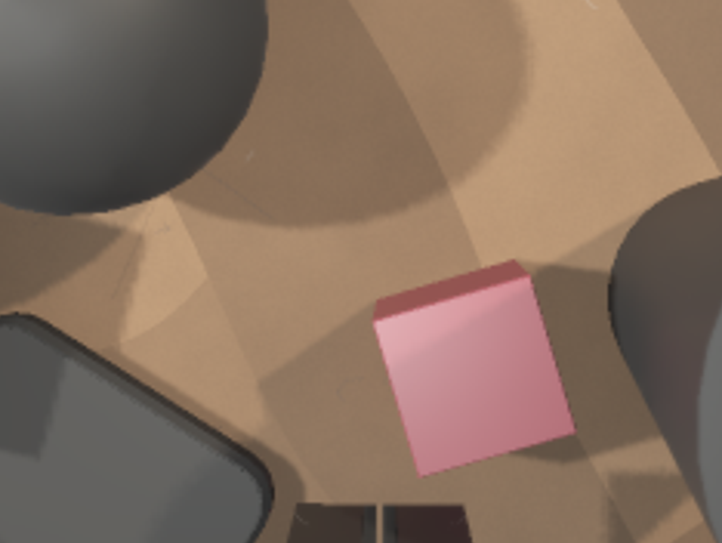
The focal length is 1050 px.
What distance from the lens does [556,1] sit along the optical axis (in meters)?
0.21

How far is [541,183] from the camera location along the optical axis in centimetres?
21.2

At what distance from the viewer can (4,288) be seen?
219 mm

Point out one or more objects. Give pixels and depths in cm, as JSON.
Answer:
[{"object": "block", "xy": [473, 368], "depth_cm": 18.7}, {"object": "ball", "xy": [63, 16], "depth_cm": 14.7}]

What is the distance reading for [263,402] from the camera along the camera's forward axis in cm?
21.9

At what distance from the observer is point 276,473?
0.22m
